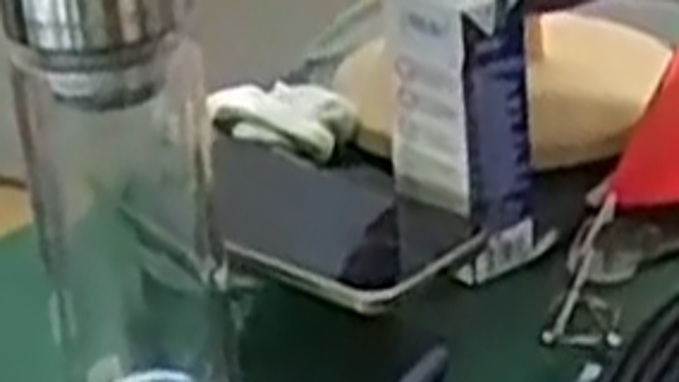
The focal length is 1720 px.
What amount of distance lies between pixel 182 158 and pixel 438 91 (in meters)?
0.146

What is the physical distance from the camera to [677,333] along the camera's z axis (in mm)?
689

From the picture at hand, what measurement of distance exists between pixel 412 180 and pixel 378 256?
65 millimetres

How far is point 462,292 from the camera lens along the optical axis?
0.754 meters

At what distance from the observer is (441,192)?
77.0 centimetres

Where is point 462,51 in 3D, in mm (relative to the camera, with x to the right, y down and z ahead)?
(51, -58, 714)

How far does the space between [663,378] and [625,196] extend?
6.67 inches

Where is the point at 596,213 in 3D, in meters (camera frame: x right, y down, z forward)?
(0.118, 0.010, 0.784)

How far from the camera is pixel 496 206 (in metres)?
0.742

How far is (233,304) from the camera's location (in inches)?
27.39

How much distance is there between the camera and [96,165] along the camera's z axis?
24.06 inches

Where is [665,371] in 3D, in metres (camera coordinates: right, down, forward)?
(0.127, 0.071, 0.667)

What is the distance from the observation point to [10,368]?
2.398 feet

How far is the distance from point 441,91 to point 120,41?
0.639 ft

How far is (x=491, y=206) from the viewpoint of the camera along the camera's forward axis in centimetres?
74.4

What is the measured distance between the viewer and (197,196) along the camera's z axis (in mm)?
643
